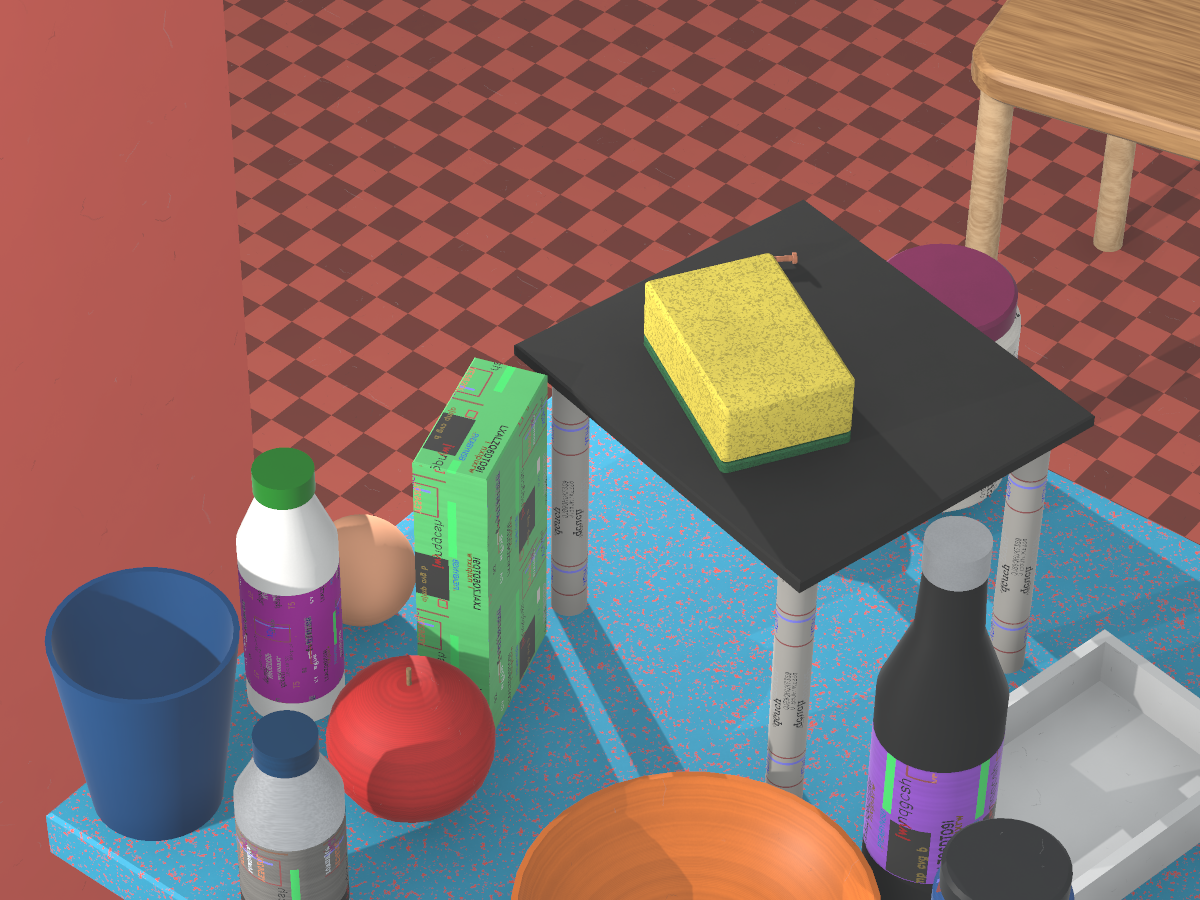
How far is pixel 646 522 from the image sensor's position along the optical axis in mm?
1954

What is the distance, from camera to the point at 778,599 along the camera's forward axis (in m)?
1.718

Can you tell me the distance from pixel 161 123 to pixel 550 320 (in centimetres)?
123.4

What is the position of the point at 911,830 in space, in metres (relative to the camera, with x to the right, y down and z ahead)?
(0.142, 0.174, 1.695)

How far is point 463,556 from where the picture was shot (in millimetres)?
1756

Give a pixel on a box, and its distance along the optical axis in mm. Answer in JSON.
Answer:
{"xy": [484, 529], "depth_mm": 1739}

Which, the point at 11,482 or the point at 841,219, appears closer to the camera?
the point at 11,482

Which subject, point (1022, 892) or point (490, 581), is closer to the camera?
point (1022, 892)

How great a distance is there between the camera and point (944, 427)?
175.6 cm

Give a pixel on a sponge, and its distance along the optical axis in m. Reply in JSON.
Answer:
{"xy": [748, 362], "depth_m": 1.729}

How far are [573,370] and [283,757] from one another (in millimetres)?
252

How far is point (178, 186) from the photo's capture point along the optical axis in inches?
90.15

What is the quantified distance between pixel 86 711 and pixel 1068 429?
47.9 centimetres

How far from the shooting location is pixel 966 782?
1674 mm

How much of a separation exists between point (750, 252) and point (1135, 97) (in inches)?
46.27

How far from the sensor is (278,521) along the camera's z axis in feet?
5.785

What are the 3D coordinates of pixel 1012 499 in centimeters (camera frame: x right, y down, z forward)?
(20.0, 2.4, 179.9)

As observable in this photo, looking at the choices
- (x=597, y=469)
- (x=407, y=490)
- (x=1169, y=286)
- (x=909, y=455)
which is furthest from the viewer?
(x=1169, y=286)

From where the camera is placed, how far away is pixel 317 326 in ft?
11.315
